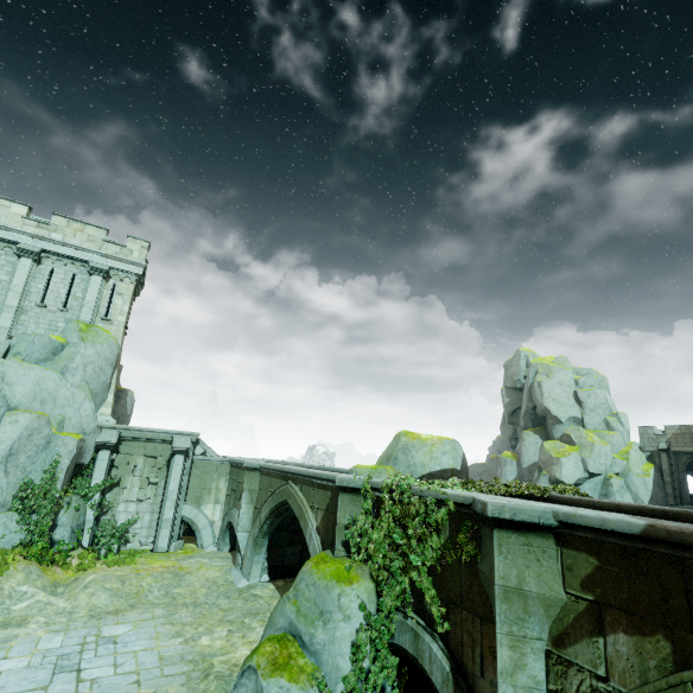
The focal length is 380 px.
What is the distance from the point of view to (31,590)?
43.1 feet

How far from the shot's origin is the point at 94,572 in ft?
49.2

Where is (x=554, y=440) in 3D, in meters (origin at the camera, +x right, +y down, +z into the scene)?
(20.49, 9.32, 36.74)

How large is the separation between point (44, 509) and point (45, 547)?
1.65m

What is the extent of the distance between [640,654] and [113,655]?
12.2 m

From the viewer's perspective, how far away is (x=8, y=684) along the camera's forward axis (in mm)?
8761

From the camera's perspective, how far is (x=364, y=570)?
29.1 ft

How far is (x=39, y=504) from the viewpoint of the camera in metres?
16.2

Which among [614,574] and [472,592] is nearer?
[614,574]

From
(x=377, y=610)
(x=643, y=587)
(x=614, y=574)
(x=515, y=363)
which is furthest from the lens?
(x=515, y=363)

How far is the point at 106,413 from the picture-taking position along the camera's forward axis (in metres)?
20.1

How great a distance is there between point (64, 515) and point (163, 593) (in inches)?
252

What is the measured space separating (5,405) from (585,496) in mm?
22110

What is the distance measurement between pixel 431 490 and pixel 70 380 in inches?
738

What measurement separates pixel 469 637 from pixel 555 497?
4079 mm

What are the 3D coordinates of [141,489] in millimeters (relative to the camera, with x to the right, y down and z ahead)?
(-10619, 7479, 19905)

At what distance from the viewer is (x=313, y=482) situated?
42.0 feet

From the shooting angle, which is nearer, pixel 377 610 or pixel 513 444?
pixel 377 610

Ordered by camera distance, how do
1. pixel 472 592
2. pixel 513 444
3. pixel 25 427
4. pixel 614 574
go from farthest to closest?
pixel 513 444
pixel 25 427
pixel 472 592
pixel 614 574

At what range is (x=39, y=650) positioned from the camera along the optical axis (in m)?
10.2

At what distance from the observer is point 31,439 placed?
1642cm

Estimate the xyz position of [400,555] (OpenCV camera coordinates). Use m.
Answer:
(1.19, 4.59, 8.22)

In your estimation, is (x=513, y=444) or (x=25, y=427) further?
(x=513, y=444)
